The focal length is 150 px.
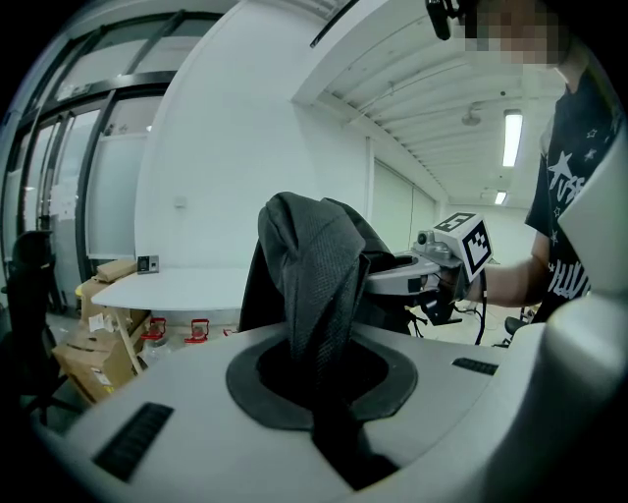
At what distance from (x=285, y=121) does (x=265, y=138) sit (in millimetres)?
292

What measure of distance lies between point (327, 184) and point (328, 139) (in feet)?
1.77

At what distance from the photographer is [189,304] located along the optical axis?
53.4cm

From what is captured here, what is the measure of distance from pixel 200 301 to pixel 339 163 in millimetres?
1771

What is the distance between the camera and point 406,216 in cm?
277.7

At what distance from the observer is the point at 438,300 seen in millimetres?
184

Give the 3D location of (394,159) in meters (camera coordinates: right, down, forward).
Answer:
(1.343, -1.542, 2.102)

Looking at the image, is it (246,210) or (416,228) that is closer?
(246,210)

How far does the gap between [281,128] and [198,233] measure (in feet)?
3.91

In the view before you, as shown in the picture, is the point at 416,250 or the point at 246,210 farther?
the point at 246,210

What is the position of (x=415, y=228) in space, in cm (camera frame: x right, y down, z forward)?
(235.3, -52.1, 308.4)

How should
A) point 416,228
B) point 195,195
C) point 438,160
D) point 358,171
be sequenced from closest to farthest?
point 195,195 < point 358,171 < point 438,160 < point 416,228

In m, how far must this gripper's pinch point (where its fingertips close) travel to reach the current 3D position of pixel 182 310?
0.76

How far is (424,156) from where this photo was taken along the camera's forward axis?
211.8 cm

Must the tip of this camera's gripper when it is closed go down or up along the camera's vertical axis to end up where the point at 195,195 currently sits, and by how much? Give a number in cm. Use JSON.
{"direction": "up", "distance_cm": 47.4}

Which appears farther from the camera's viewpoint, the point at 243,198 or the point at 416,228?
the point at 416,228

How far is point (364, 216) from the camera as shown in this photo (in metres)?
1.86

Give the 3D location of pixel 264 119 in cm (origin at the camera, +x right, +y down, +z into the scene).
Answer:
(-46.9, -120.3, 105.3)

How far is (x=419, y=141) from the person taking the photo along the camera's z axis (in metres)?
1.75

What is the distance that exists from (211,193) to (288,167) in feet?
2.35

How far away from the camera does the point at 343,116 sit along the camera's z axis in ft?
4.48

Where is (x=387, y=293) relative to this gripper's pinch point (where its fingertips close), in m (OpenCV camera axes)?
(0.089, 0.005, 0.076)

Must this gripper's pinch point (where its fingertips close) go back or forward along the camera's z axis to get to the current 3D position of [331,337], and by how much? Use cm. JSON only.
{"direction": "back", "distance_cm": 3.5}

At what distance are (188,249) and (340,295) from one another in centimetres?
132.4

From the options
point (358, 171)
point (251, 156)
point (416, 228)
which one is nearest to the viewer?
point (251, 156)

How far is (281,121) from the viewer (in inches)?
44.57

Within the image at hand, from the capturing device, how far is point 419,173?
2.48 metres
